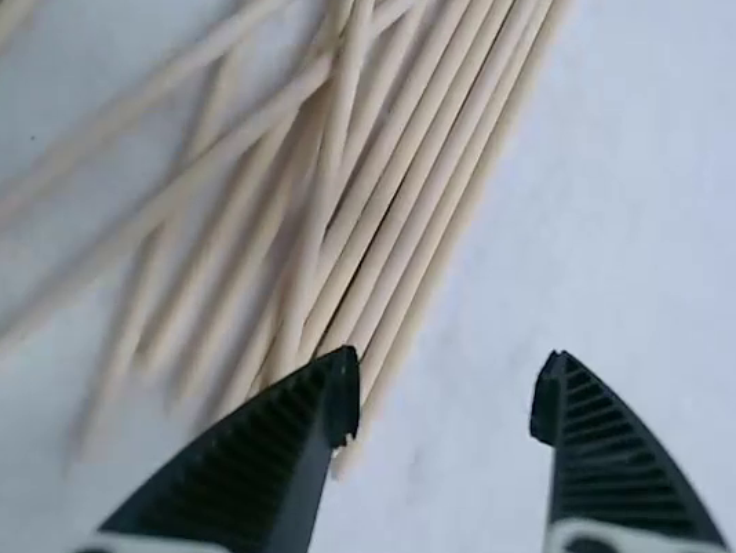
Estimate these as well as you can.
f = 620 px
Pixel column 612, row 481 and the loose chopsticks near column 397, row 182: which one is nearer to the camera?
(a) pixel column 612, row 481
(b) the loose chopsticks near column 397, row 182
a
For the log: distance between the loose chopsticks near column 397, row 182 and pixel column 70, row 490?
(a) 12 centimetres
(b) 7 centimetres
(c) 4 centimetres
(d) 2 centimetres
a
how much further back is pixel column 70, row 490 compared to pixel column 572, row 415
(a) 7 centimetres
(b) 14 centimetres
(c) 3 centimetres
a
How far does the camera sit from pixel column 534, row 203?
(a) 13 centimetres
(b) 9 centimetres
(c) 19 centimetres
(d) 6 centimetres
c
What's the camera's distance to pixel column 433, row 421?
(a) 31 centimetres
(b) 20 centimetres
b
